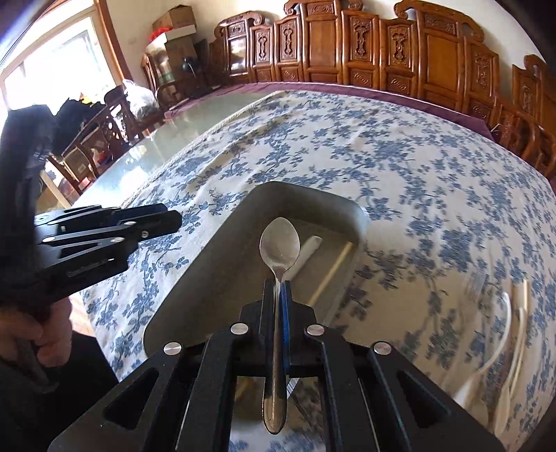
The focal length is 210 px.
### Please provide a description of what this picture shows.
A black gripper holds a metal spoon with a blue handle above a grey bin on a table covered with a floral cloth, with other utensils to the right and carved wooden seating in the background.

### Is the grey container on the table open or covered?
Open at the top

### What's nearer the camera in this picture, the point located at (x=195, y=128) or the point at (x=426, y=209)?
The point at (x=426, y=209).

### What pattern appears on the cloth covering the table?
The cloth bears a floral pattern in blue and brownish tones on a white ground.

